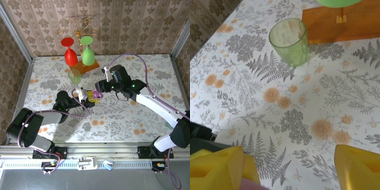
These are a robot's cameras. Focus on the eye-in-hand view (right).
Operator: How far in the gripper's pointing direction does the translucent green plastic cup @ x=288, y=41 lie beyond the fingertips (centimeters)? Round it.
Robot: 33
